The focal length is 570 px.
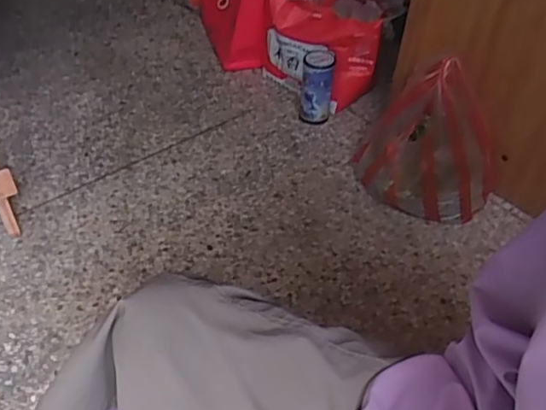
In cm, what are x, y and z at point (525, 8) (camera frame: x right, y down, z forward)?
(44.8, -35.0, 104.6)

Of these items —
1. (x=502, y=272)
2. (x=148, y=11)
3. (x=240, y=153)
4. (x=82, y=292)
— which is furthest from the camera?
(x=148, y=11)

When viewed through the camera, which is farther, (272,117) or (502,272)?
(272,117)

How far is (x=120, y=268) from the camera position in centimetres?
107.9

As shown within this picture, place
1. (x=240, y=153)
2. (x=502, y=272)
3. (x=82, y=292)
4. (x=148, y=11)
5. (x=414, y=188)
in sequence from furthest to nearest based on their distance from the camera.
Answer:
(x=148, y=11) → (x=240, y=153) → (x=414, y=188) → (x=82, y=292) → (x=502, y=272)

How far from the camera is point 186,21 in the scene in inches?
71.89

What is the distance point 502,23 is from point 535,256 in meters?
0.800

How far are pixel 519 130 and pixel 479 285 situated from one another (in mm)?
773

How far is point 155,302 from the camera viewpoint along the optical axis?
0.437m

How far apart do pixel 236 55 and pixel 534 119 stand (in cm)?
80.6

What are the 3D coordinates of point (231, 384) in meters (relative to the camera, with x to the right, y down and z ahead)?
(-0.032, 0.137, 0.434)

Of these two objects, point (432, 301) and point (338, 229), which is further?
point (338, 229)

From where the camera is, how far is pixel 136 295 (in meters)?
0.445

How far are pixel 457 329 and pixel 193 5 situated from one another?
1369 mm

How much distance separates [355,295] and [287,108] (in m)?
0.601

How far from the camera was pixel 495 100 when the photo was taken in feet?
3.709

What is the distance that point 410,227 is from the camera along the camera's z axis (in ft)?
3.932

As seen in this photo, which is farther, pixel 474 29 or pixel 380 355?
pixel 474 29

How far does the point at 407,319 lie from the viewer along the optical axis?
1029 mm

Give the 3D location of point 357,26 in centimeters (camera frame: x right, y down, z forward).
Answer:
(19.7, -41.3, 135.4)

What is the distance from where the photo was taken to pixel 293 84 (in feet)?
5.084

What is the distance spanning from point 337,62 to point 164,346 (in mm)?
1044

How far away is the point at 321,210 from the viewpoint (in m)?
1.221
